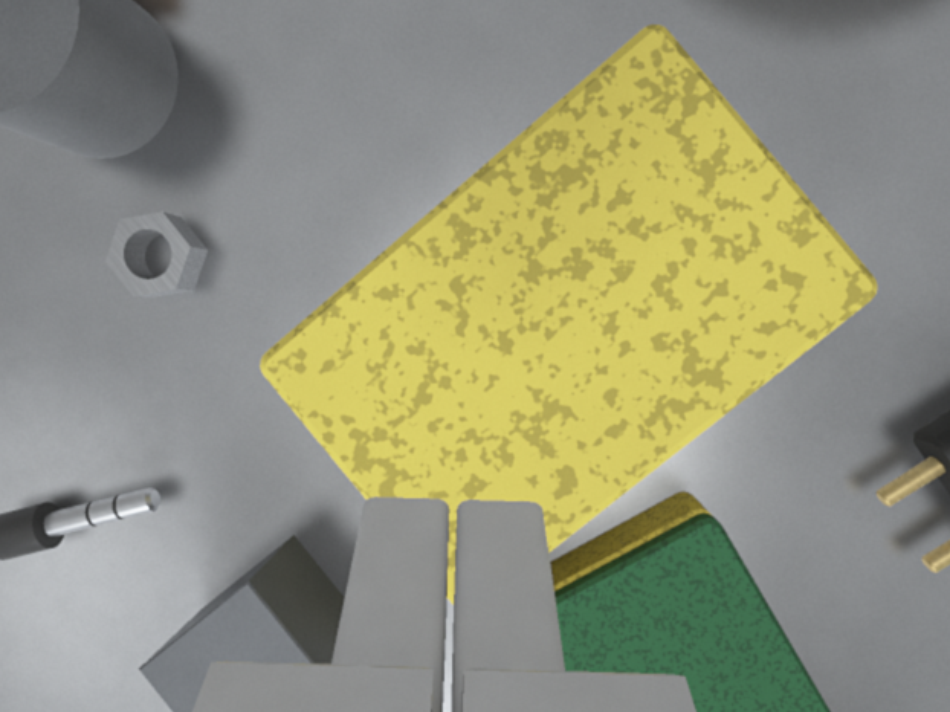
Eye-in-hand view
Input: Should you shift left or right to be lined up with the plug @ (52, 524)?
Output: left
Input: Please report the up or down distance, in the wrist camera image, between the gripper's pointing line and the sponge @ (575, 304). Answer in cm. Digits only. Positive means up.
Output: +1.9
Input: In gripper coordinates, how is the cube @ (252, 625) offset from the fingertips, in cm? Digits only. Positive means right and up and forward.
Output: -4.4, -4.6, +2.5
